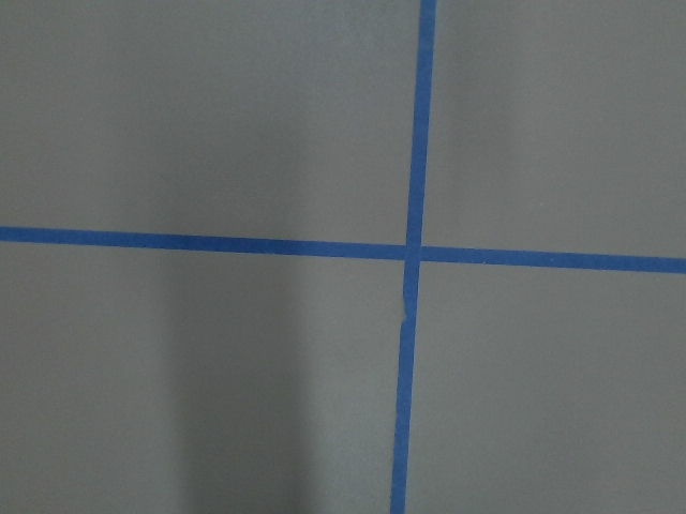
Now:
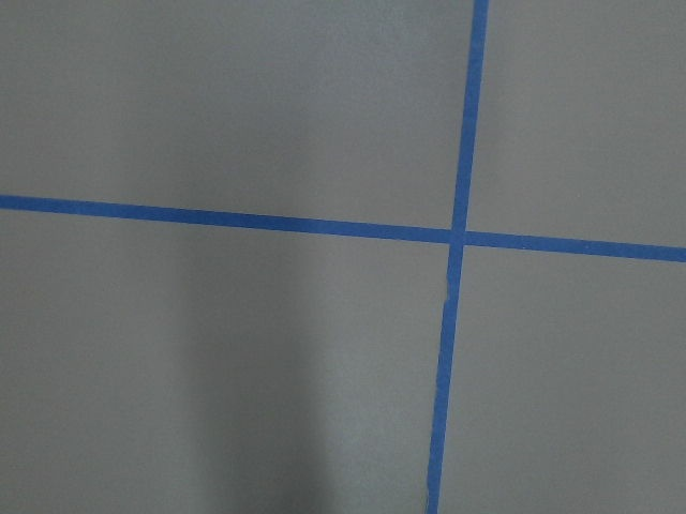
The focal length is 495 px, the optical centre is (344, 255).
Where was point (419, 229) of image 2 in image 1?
[372, 246]
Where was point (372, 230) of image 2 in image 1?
[322, 248]
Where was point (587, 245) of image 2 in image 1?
[552, 257]
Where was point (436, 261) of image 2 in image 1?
[392, 279]
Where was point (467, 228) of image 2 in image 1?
[423, 243]
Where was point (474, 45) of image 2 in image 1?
[422, 47]
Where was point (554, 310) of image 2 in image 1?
[519, 326]
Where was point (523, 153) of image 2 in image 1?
[480, 161]
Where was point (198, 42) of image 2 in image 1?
[129, 54]
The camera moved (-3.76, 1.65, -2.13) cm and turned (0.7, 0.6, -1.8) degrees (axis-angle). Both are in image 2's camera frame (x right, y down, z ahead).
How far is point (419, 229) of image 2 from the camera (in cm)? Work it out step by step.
Match in image 1: (372, 246)
Lens distortion: small
Corrected for the turn = (372, 246) rotated by (-0.7, -0.6, 1.8) degrees = (367, 253)
Disparity in x = 367 - 419 = -52 px
Pixels from centre = 367 - 344 = 23 px
Depth = (focal length × move right - pixels from centre × move ahead) / disparity = (495 × (-3.76) - 23 × (-2.13)) / (-52) = (-1861.2 - (-48.99)) / (-52) = -1812.21 / (-52) = 34.9 cm
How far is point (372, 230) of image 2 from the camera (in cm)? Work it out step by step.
Match in image 1: (322, 248)
Lens distortion: small
Corrected for the turn = (322, 248) rotated by (-0.7, -0.6, 1.8) degrees = (317, 253)
Disparity in x = 317 - 372 = -55 px
Pixels from centre = 317 - 344 = -27 px
Depth = (focal length × move right - pixels from centre × move ahead) / disparity = (495 × (-3.76) - (-27) × (-2.13)) / (-55) = (-1861.2 - 57.51) / (-55) = -1918.71 / (-55) = 34.9 cm
